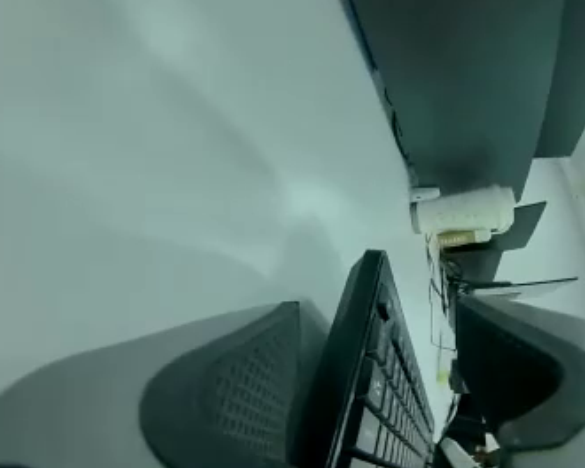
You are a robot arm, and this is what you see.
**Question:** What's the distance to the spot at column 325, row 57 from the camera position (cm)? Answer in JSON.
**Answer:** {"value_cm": 19.5}

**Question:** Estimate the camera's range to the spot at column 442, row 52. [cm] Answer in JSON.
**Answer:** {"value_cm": 23.2}

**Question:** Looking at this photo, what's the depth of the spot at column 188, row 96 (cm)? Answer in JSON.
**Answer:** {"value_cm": 9.6}

